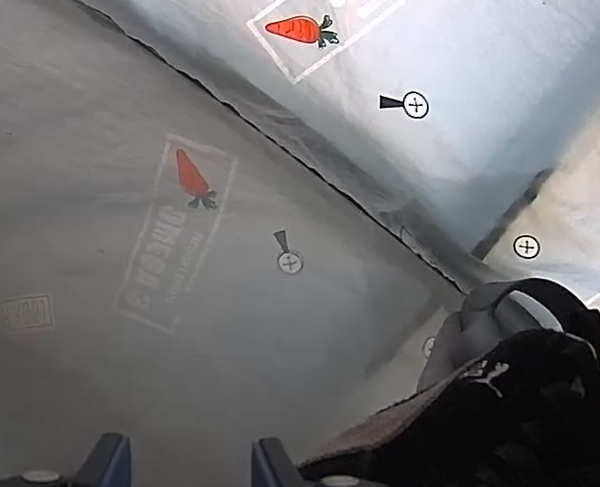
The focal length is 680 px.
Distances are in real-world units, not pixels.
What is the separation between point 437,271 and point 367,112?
0.585ft

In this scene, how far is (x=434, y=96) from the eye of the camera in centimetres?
67.2

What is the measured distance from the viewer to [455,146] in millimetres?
683

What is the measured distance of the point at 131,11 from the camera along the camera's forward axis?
66.7 cm

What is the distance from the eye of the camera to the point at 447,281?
652 millimetres

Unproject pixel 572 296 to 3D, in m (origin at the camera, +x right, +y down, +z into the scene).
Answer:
(0.228, 0.041, 0.530)

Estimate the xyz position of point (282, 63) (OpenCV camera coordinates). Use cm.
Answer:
(-1.5, -18.6, 68.7)

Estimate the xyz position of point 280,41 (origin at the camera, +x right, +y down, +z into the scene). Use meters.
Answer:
(-0.016, -0.210, 0.681)

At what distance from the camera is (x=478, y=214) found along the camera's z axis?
69.0cm

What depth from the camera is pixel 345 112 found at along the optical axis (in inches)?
27.45

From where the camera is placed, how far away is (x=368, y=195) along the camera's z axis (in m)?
0.670

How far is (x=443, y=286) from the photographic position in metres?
0.632

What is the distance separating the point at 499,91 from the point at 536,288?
0.725ft

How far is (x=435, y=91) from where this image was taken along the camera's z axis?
2.200 ft
